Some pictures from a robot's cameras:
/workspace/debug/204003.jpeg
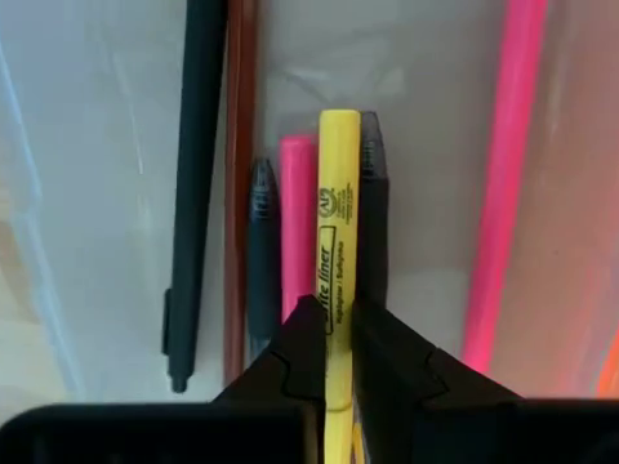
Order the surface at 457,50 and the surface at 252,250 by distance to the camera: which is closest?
The surface at 457,50

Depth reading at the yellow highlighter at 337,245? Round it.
About 4 in

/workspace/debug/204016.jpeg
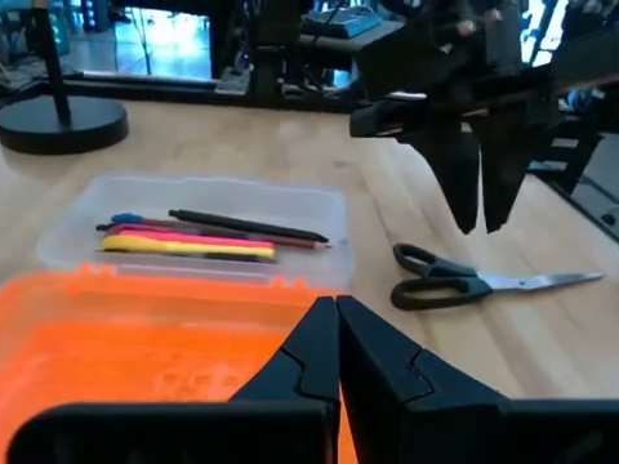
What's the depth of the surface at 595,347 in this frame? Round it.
About 12 in

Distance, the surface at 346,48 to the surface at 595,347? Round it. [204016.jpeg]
About 34 in

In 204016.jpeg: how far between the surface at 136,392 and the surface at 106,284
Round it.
About 3 in

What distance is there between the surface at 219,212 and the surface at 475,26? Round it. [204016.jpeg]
About 10 in

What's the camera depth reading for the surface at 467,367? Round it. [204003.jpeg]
About 3 in

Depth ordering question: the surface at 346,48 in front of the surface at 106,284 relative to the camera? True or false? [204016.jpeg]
False

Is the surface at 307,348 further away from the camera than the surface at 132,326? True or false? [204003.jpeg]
False

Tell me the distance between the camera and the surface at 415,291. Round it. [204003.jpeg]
About 5 in

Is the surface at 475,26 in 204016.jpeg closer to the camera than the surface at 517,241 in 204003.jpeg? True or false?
False

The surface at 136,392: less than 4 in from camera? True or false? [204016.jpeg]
False

